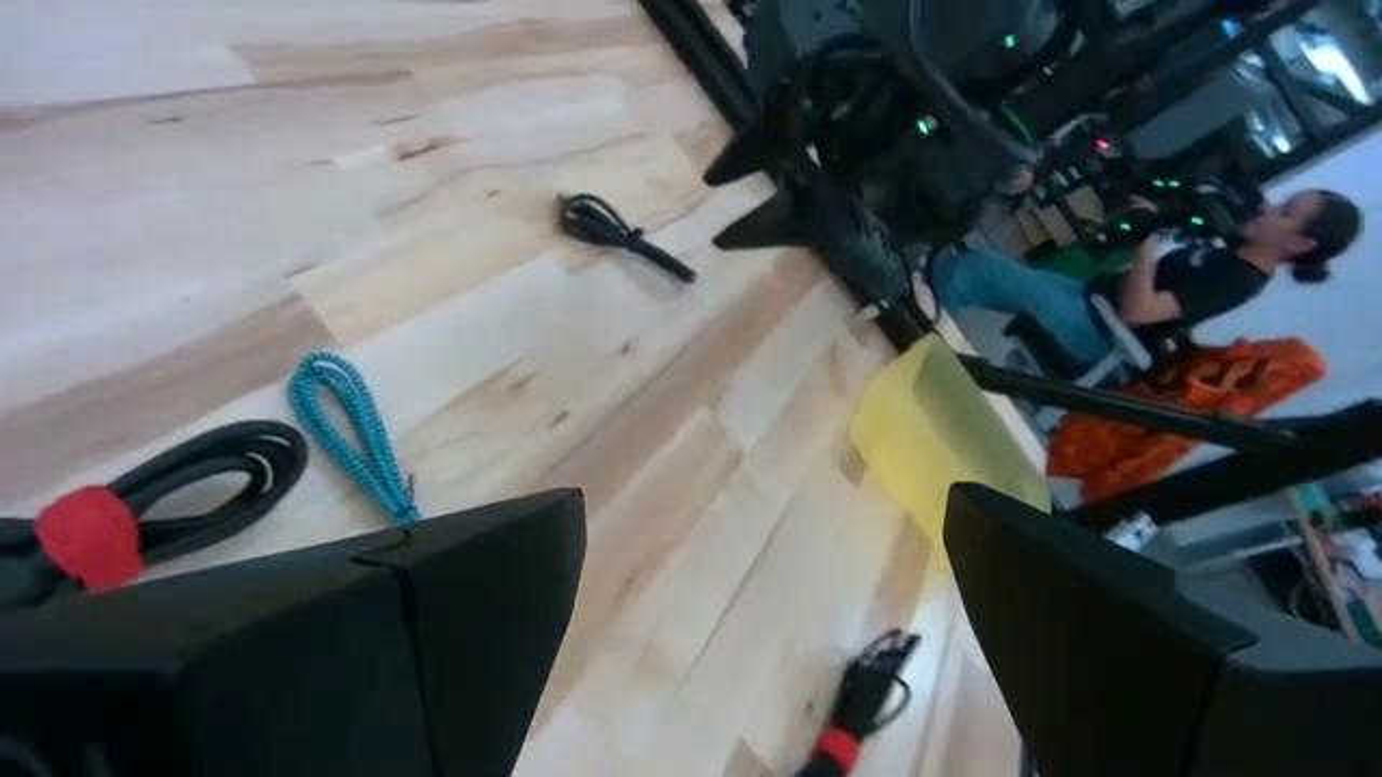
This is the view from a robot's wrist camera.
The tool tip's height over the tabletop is 21cm.
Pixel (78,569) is 2cm above the tabletop.
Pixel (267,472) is 2cm above the tabletop.
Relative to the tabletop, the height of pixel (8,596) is 2cm.
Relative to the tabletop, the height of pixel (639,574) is 0cm.
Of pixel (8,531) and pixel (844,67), pixel (844,67) is higher.
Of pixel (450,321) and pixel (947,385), pixel (947,385) is higher.
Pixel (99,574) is 2cm above the tabletop.
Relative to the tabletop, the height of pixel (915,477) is 3cm.
